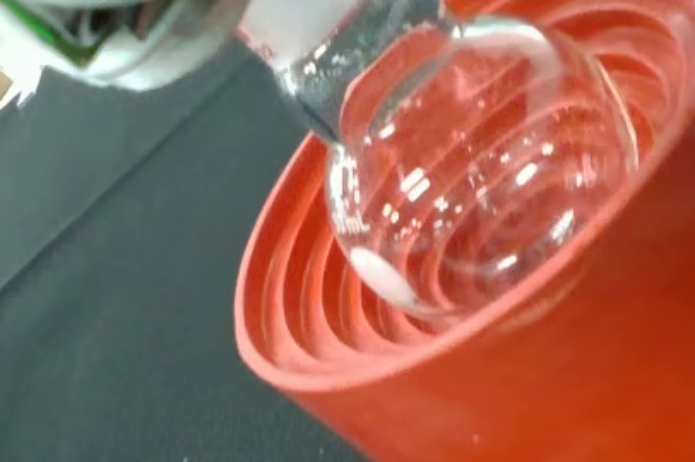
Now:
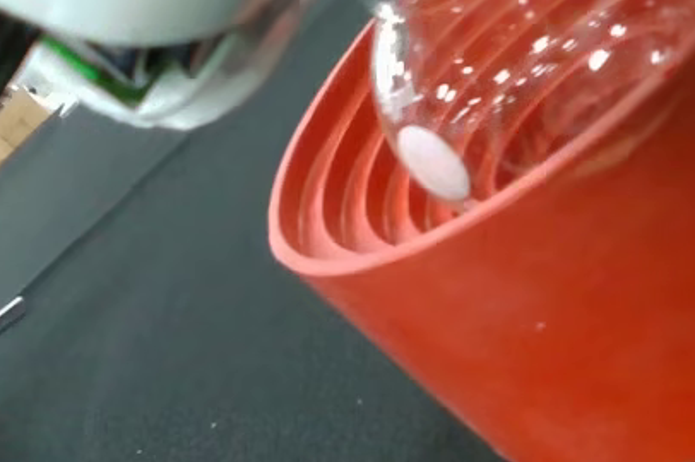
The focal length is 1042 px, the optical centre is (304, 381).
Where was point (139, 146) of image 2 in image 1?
[101, 152]
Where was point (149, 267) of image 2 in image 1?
[117, 287]
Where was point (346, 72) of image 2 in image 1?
[303, 163]
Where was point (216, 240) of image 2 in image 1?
[181, 266]
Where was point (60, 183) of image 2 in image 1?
[22, 182]
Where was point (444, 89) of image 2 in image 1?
[388, 209]
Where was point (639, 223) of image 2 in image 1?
[556, 362]
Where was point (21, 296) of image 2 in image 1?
out of view
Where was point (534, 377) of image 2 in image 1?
out of view
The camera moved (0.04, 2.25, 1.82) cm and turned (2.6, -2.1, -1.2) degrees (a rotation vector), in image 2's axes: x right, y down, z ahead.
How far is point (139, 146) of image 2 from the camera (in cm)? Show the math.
Same point in image 1: (101, 152)
Lens distortion: small
Corrected for the turn = (101, 152) rotated by (-2.6, 2.1, 1.2) degrees = (146, 199)
Disparity in y = 199 - 146 = 53 px
Pixels from centre = 199 - 381 = -182 px
Depth = (focal length * move down - pixels from centre * move ahead) / disparity = (1042 * 2.25 - (-182) * 1.82) / 53 = (2344.5 - (-331.24)) / 53 = 2675.74 / 53 = 50.5 cm
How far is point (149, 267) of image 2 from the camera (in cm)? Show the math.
Same point in image 1: (117, 287)
Lens distortion: small
Corrected for the turn = (117, 287) rotated by (-2.6, 2.1, 1.2) degrees = (158, 331)
Disparity in y = 331 - 267 = 64 px
Pixels from centre = 331 - 381 = -50 px
Depth = (focal length * move down - pixels from centre * move ahead) / disparity = (1042 * 2.25 - (-50) * 1.82) / 64 = (2344.5 - (-91)) / 64 = 2435.5 / 64 = 38.1 cm
